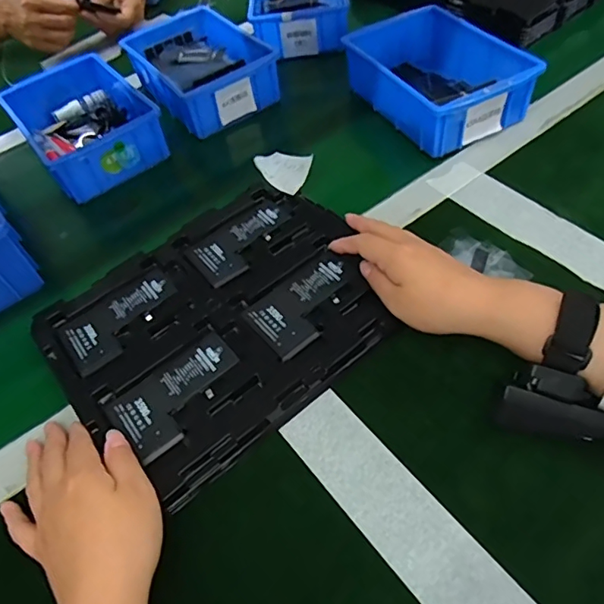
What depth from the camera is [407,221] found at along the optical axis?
482 millimetres

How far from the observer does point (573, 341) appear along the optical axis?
324 mm

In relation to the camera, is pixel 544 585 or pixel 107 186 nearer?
pixel 544 585

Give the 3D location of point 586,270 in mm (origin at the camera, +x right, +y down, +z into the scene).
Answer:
(239, -27, 423)

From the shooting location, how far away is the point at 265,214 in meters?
0.490

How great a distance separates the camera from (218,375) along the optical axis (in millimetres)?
385

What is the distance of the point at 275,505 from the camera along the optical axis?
1.078 ft

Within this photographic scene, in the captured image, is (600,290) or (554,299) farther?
(600,290)

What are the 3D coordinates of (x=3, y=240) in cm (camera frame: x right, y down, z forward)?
(-26.1, -5.4, 43.9)

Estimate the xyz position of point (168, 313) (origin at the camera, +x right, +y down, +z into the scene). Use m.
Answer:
(-0.114, 0.009, 0.428)

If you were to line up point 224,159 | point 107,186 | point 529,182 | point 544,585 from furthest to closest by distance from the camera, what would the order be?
point 224,159
point 107,186
point 529,182
point 544,585

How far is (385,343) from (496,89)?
0.287m

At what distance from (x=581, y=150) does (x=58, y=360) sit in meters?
0.543

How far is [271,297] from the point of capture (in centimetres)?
42.4

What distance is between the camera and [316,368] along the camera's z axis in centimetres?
37.7

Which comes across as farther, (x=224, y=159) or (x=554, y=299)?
(x=224, y=159)

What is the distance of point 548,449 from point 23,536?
13.74 inches

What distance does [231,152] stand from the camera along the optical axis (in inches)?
25.13

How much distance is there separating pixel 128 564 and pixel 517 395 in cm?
25.8

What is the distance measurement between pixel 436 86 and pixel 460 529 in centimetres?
49.2

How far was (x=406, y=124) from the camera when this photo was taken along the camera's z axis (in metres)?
0.549

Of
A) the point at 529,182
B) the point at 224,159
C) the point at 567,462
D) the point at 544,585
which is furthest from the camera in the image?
the point at 224,159

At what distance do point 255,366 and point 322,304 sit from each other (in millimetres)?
77
